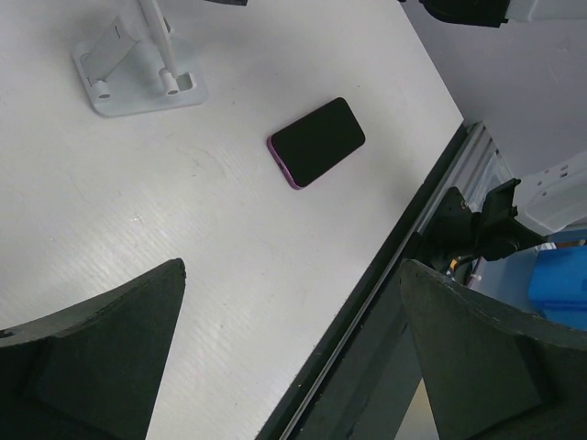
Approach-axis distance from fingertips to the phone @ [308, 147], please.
264 mm or so.
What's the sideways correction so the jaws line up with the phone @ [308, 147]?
Probably 17 mm right.
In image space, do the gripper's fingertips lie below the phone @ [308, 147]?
Yes.
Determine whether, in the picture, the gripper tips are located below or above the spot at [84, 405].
In the picture, the gripper tips are above the spot at [84, 405].
